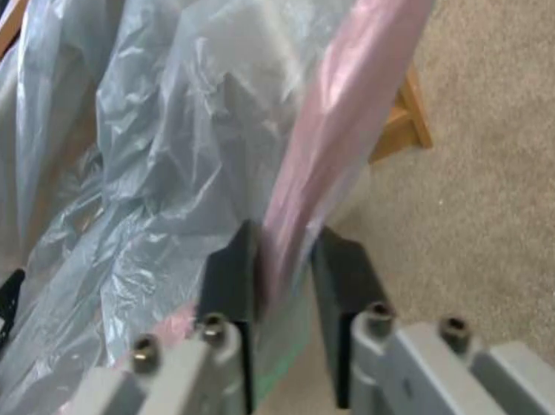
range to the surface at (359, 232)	55.5 centimetres.
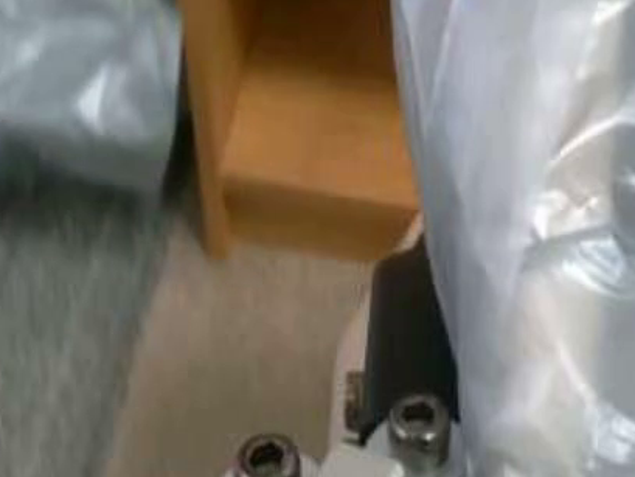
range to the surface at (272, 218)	52.4 centimetres.
